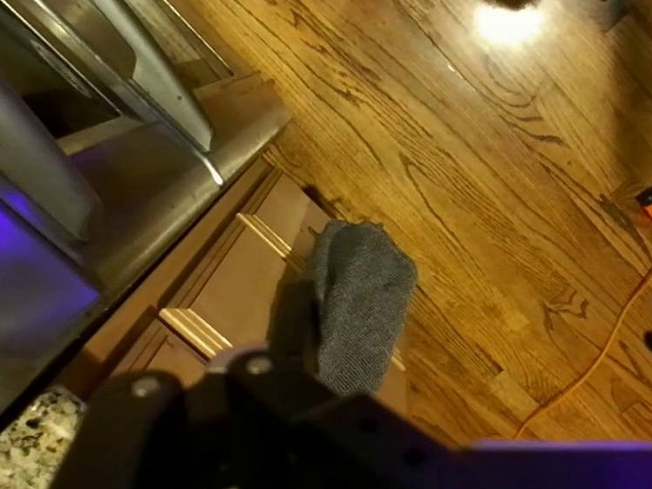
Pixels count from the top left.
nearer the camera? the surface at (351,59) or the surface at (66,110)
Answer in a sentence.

For the surface at (351,59) versus the surface at (66,110), closer to the camera is the surface at (66,110).

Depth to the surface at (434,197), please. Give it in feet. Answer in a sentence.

The surface at (434,197) is at a depth of 4.2 ft.

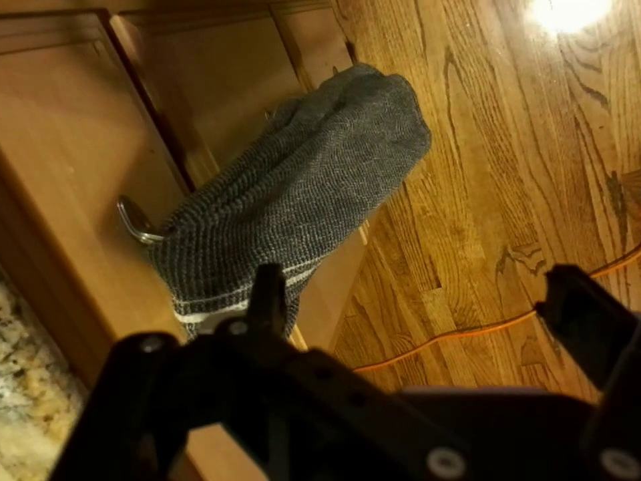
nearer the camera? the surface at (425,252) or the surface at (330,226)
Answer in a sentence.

For the surface at (425,252) versus the surface at (330,226), closer to the camera is the surface at (330,226).

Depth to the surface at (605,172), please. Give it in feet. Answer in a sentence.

The surface at (605,172) is at a depth of 3.2 ft.

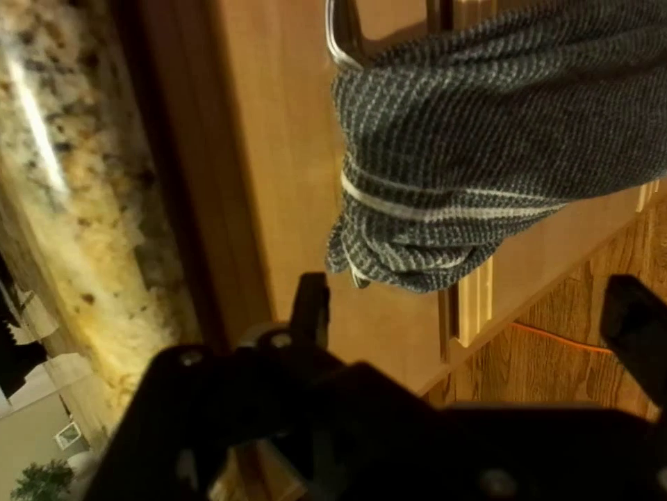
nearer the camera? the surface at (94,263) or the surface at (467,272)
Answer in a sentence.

For the surface at (94,263) versus the surface at (467,272), closer to the camera is the surface at (94,263).

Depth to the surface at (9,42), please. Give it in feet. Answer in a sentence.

The surface at (9,42) is at a depth of 0.4 ft.

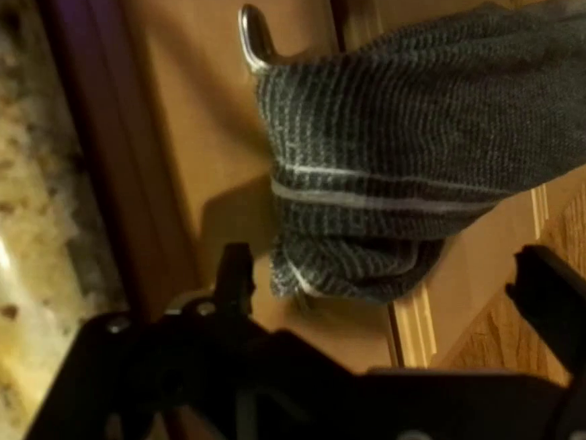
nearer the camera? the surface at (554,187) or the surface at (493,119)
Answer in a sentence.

For the surface at (554,187) versus the surface at (493,119), closer to the camera is the surface at (493,119).

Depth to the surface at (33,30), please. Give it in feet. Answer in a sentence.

The surface at (33,30) is at a depth of 0.4 ft.

